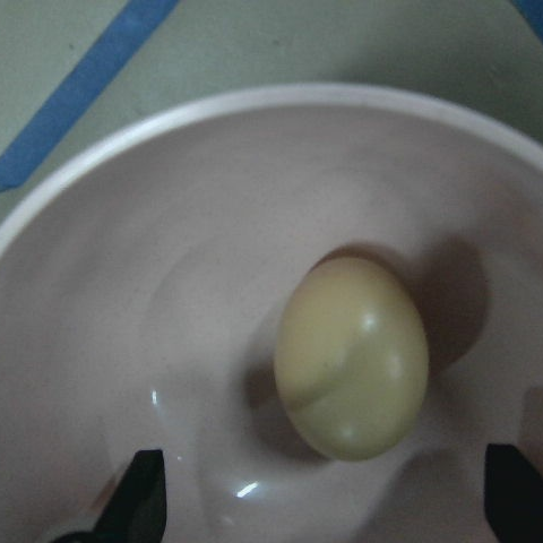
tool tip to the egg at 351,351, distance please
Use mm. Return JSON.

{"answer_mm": 44}

